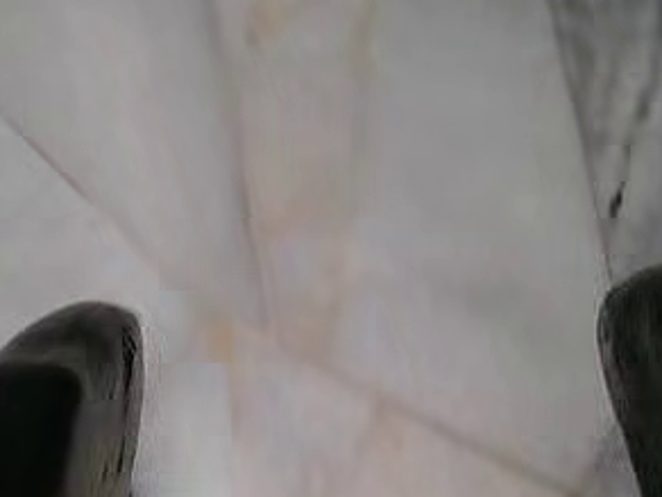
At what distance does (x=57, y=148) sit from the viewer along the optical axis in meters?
0.652

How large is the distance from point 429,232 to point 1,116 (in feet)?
1.059

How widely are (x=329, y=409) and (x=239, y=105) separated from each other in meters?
0.232

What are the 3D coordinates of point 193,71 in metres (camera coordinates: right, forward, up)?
(-0.100, 0.673, 0.127)

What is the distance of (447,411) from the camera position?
2.259 ft

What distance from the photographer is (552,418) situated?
703 mm

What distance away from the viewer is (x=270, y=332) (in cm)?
67.0

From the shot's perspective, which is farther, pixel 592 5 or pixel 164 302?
pixel 592 5

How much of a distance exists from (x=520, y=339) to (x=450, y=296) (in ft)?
0.205

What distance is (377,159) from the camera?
2.273 feet

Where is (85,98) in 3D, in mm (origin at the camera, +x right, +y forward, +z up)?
(-177, 658, 107)

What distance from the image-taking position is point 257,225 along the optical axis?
67.4cm

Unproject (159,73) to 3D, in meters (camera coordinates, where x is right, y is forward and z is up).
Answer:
(-0.125, 0.668, 0.125)

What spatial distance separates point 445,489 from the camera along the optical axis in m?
0.685

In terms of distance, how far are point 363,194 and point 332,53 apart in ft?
0.347

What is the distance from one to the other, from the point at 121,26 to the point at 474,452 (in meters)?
0.406

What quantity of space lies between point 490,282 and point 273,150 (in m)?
0.189

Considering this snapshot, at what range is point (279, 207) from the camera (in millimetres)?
678

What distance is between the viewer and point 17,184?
2.119 feet
